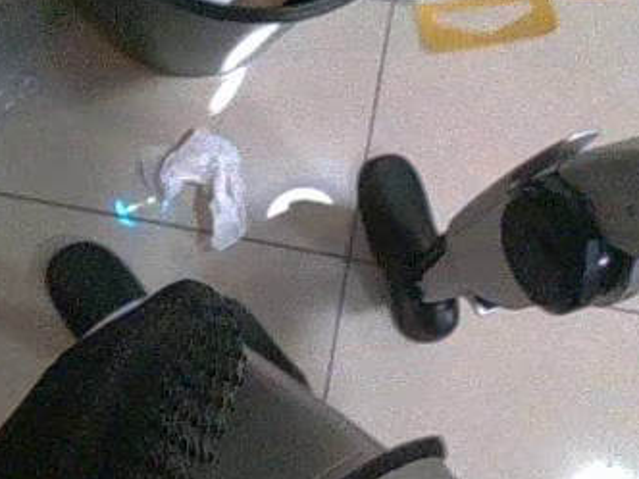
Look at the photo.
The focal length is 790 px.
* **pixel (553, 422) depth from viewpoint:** 0.754 metres
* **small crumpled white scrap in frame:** true
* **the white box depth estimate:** no white box in this image
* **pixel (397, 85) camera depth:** 0.712 metres
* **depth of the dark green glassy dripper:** no dark green glassy dripper in view
